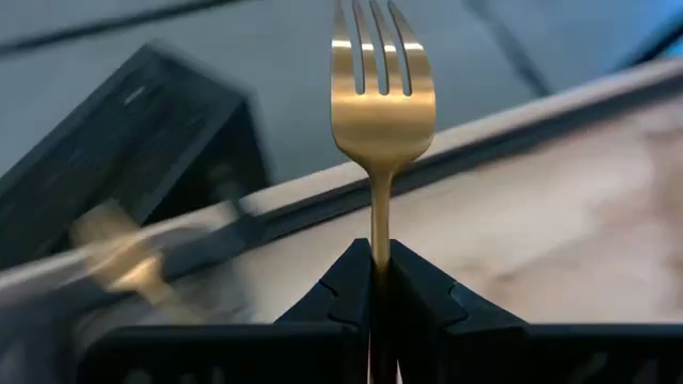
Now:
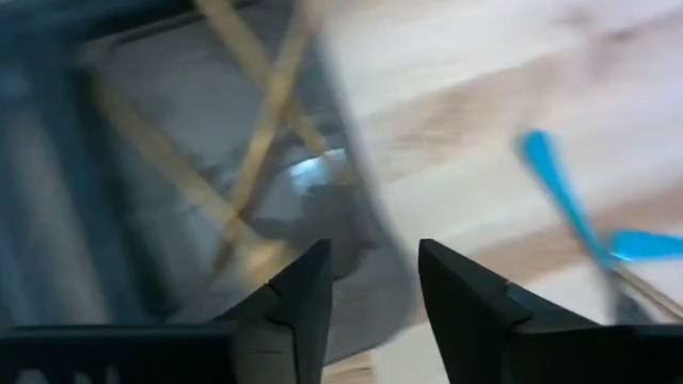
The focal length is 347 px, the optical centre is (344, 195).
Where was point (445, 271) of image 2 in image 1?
on the gripper
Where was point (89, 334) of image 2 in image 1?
on the gripper
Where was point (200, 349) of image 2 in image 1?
on the gripper
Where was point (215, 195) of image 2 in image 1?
out of view
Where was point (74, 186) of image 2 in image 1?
out of view
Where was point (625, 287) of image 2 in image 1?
out of view
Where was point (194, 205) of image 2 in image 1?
out of view
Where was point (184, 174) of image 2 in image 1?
out of view
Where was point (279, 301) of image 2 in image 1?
on the gripper
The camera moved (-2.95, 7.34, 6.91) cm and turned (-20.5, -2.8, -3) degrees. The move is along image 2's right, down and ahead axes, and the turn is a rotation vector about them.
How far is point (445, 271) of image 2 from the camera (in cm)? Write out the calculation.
In image 1: it moves with the camera, so can't triangulate
Depth ≈ 8.4 cm
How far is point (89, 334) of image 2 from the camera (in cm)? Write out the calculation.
In image 1: it moves with the camera, so can't triangulate
Depth ≈ 3.5 cm
